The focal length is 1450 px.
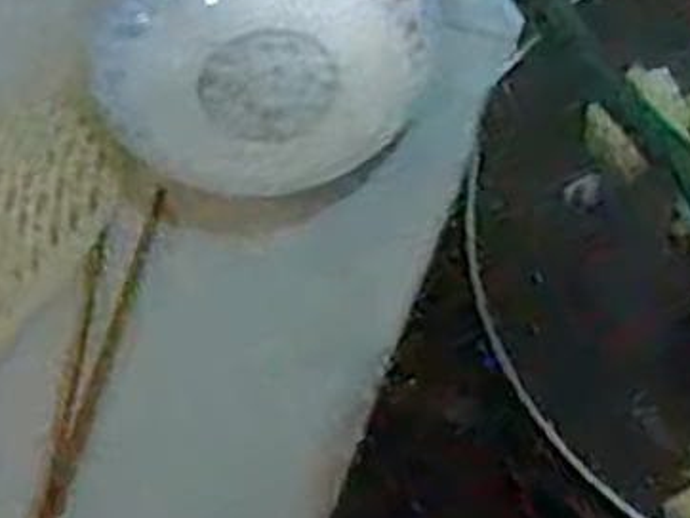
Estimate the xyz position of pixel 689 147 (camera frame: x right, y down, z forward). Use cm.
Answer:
(13.2, -4.3, 55.4)

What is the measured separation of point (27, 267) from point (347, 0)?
0.231 meters

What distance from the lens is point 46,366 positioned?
2.375 feet

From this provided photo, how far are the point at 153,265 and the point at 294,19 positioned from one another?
164mm

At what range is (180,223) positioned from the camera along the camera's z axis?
0.764 meters

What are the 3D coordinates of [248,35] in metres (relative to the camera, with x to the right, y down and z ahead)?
(-0.053, -0.124, 0.808)

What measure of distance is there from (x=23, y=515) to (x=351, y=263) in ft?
0.669

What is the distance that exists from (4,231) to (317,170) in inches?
6.50

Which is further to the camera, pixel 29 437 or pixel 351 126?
pixel 351 126

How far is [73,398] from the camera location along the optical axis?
722mm

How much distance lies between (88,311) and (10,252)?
0.049 m

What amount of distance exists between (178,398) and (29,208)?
0.413 ft

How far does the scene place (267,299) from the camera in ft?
2.445

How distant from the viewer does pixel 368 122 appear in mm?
788

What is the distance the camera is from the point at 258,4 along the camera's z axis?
2.666ft

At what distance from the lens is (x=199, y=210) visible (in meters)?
0.769

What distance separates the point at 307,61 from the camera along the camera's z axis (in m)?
0.805

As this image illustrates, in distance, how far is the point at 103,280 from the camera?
74.5 centimetres

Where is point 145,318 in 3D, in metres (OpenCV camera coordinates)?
(-0.101, 0.031, 0.742)

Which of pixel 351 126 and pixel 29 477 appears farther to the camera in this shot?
pixel 351 126
